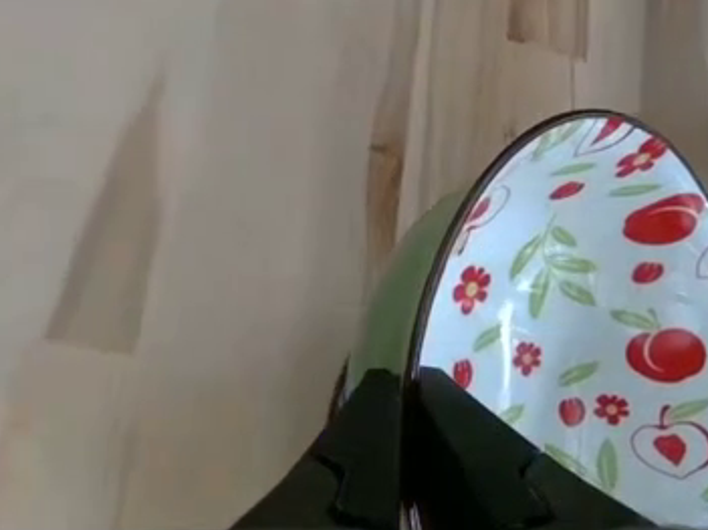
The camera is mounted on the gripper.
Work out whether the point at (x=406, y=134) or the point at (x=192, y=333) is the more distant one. point at (x=406, y=134)
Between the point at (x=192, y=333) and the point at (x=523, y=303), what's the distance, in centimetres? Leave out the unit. 12.7
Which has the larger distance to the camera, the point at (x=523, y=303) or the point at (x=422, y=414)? point at (x=523, y=303)
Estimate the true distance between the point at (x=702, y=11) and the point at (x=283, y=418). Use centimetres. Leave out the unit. 31.1
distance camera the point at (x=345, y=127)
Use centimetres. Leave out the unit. 28.2
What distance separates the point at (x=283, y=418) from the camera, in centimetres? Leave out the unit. 24.6
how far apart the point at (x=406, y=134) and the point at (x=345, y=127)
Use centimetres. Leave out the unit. 2.8
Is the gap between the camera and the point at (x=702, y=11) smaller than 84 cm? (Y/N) Y.
